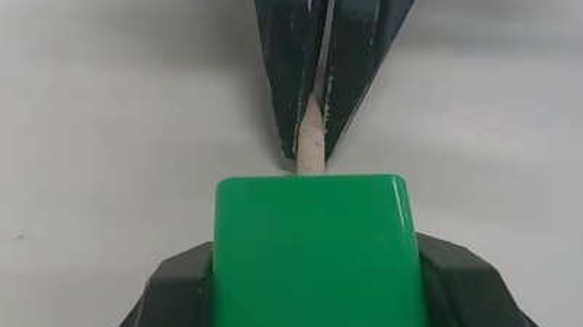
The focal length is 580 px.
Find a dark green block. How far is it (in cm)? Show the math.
Pixel: (319, 271)
Edges: (214, 295), (423, 295)
Size in the image = 423 - 214 = 209 px
Real size ~ 2.7 cm
Depth = focal length * real size / size in the image = 580 * 2.7 / 209 = 7.5 cm
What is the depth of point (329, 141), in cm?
11.5
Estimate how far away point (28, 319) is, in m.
0.104
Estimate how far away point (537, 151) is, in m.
0.123
